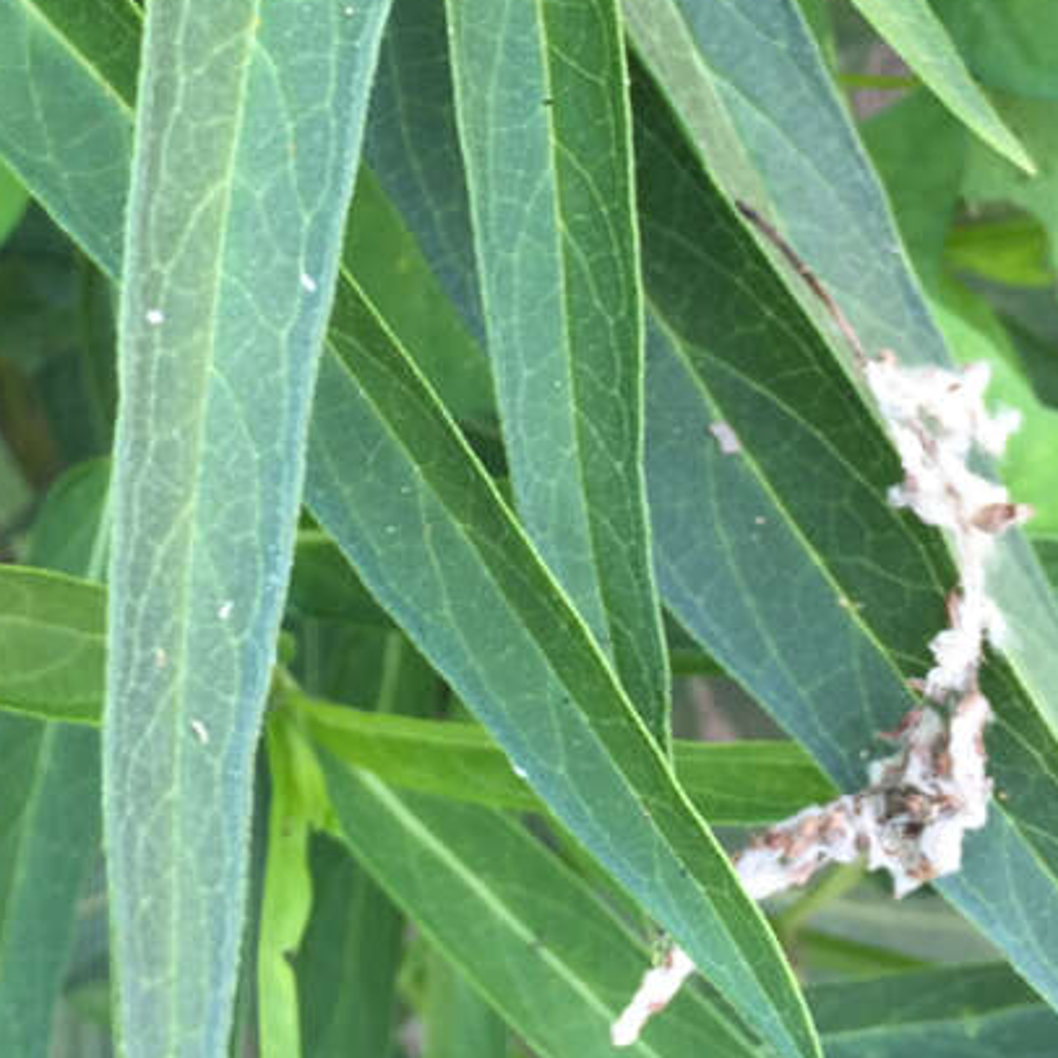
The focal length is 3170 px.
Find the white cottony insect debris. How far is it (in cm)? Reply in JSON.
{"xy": [947, 707], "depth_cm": 16.9}
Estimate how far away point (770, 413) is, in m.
0.175
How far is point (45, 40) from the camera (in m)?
0.164
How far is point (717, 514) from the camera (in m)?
0.177
